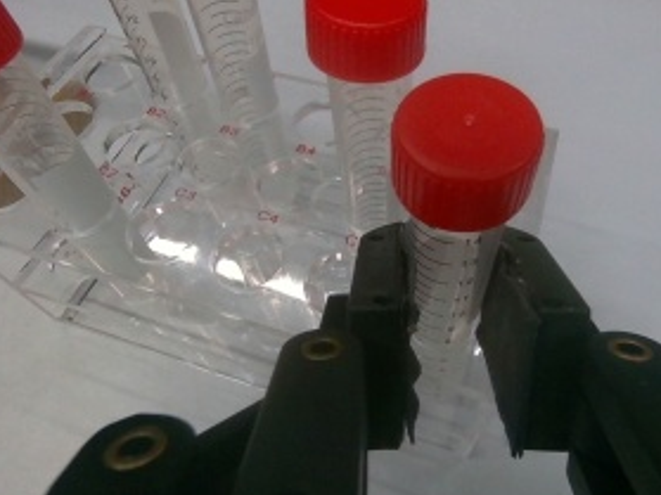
(1) How far is pixel column 448, row 230 from where the picture was taken, in centimetres?
Solution: Roughly 6.5cm.
(2) How far is pixel column 453, row 24 from where the picture was taken, in centimetres?
Solution: Roughly 27.8cm.
(3) How far is pixel column 152, row 432 from where the picture was taken, in centimetres?
Solution: Roughly 6.2cm.
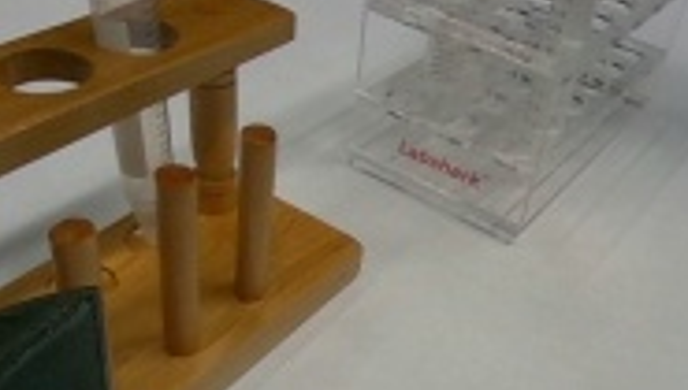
(4) How far is pixel column 228, row 139 from where the picture was taken, in centimetres?
Solution: Roughly 26.6cm.
(5) How far is pixel column 410, row 235 from where the picture was taken, in centimetres?
Solution: Roughly 30.8cm.
(6) How far is pixel column 291, row 365 from where the picture was taken, in centimetres?
Solution: Roughly 24.9cm.
